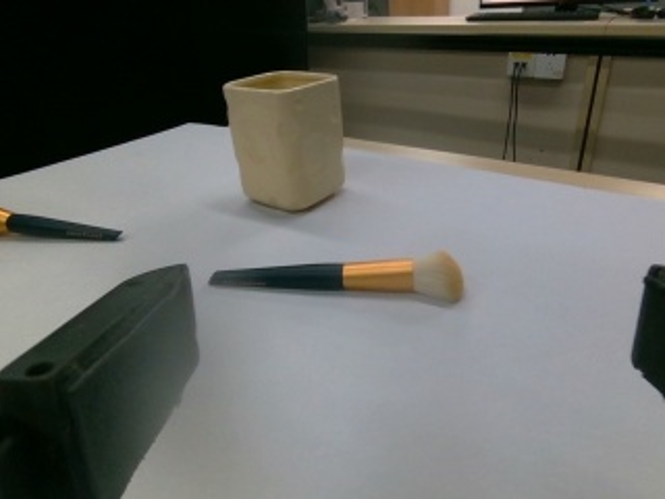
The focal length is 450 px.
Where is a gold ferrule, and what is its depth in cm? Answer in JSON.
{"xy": [385, 275], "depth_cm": 29.4}
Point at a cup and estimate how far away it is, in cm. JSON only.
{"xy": [283, 102], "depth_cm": 35.7}
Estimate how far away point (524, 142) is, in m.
1.514
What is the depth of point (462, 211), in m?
0.403
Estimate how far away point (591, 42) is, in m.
1.049
